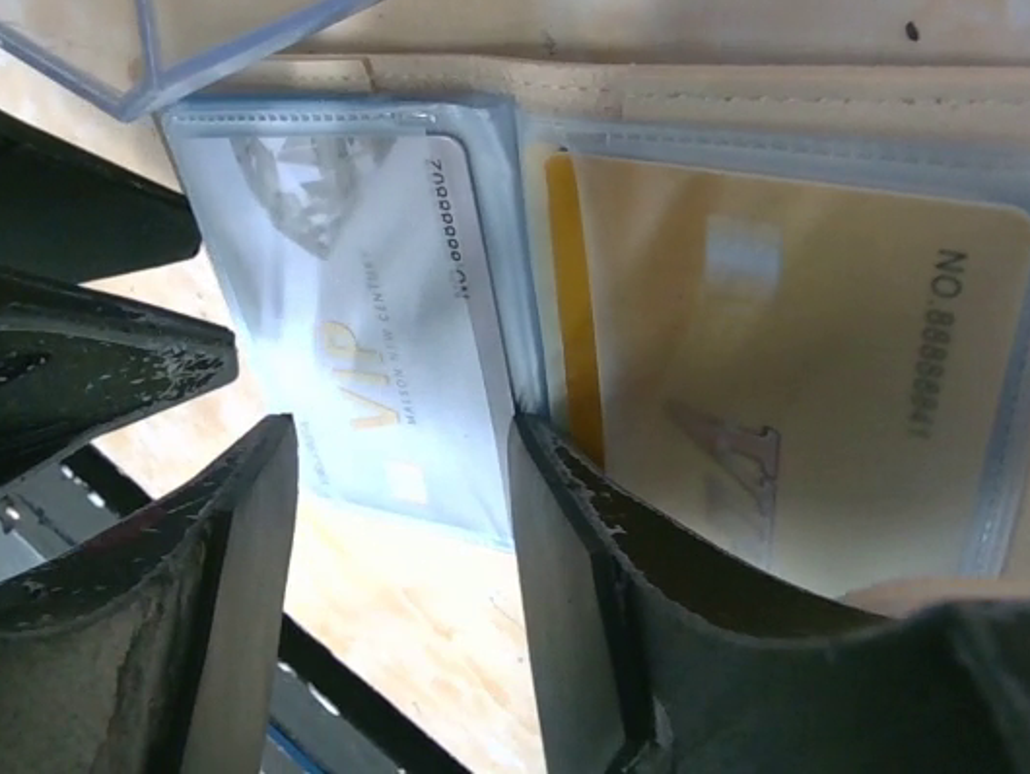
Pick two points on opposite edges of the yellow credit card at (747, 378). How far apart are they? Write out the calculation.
Actual size ~ 6.0 cm
Edge pixels: (549, 353), (1002, 410)
Apparent size = sqrt((1002 - 549)**2 + (410 - 353)**2) = 457 px
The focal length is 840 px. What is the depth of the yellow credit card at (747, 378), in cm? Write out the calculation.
Distance from the camera = focal length * actual size / apparent size = 840 * 6.0 / 457 = 11.0 cm
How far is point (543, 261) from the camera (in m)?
0.126
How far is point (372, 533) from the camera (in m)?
0.214
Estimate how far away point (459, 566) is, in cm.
19.5
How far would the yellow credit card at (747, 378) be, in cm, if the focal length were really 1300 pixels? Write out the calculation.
Distance from the camera = focal length * actual size / apparent size = 1300 * 6.0 / 457 = 17.1 cm
